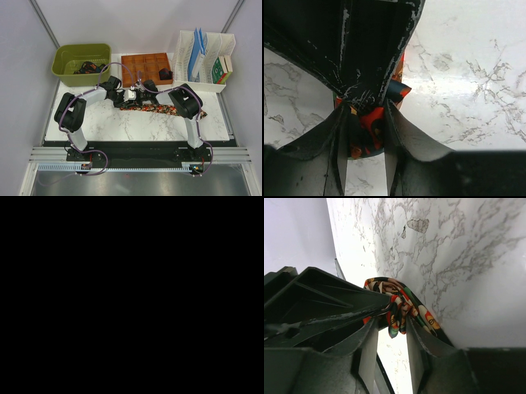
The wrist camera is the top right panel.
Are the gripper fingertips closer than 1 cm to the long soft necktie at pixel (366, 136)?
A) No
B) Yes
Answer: A
